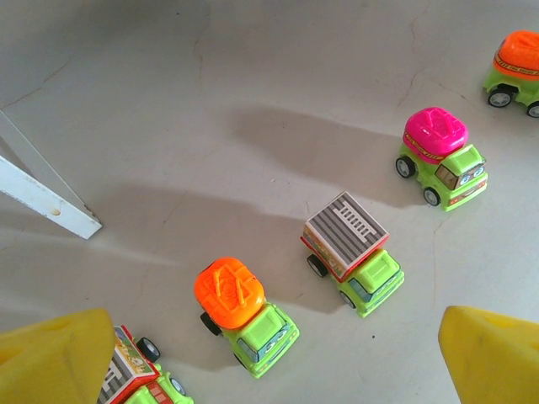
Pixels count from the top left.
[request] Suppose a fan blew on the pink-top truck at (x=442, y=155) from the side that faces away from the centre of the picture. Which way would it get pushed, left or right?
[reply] left
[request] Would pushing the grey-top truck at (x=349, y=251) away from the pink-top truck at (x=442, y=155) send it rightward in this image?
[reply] no
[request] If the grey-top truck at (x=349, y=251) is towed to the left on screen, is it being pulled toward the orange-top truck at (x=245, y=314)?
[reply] yes
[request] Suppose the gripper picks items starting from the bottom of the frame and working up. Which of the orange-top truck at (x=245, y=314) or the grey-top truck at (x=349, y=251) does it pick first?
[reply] the orange-top truck
